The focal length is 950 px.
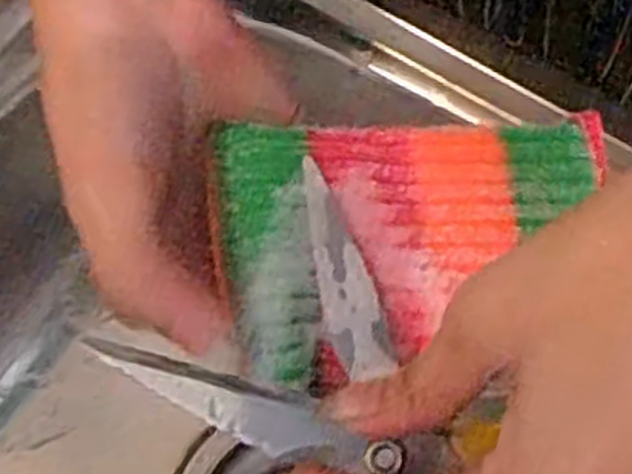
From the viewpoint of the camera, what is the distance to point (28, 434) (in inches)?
18.39

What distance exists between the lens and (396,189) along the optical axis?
269 mm

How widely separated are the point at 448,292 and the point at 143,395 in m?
0.262

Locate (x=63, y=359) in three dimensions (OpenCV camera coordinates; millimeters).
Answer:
(-119, 58, 477)

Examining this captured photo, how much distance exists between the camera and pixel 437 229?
265 mm

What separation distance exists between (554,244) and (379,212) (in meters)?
0.074

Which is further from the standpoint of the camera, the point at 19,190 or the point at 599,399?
the point at 19,190

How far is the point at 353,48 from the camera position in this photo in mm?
394

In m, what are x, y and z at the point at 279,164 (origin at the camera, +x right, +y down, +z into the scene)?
(-0.010, -0.020, 0.268)

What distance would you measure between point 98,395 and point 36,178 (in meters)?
0.110

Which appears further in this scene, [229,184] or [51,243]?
[51,243]

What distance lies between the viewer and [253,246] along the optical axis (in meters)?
0.263

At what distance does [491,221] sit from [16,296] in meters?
0.272

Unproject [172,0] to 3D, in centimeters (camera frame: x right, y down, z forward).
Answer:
(-4.0, -6.7, 27.2)

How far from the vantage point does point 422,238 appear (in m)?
0.264

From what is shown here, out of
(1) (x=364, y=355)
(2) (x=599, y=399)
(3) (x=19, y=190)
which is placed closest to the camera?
(2) (x=599, y=399)

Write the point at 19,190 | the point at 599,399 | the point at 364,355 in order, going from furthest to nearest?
the point at 19,190, the point at 364,355, the point at 599,399

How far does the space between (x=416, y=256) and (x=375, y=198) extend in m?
0.020

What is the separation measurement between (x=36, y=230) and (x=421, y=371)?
10.94 inches

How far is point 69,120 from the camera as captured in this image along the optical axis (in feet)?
0.850

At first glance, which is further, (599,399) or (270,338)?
(270,338)

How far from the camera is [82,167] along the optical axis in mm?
253

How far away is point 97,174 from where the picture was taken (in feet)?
0.826
